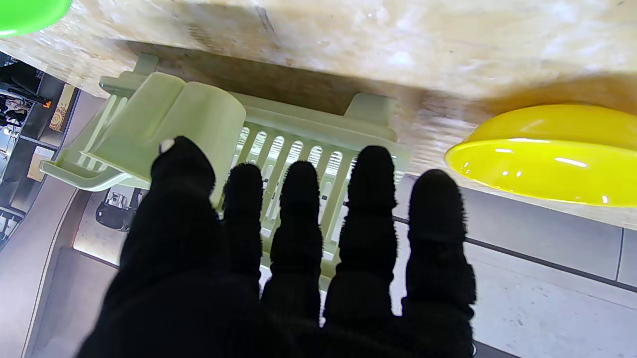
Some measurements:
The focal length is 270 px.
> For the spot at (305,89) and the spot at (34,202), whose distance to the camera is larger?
the spot at (34,202)
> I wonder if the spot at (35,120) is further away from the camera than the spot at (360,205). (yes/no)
yes
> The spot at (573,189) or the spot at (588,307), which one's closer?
the spot at (573,189)
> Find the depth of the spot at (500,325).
45.7 centimetres
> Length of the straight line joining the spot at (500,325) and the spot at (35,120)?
139.2 centimetres
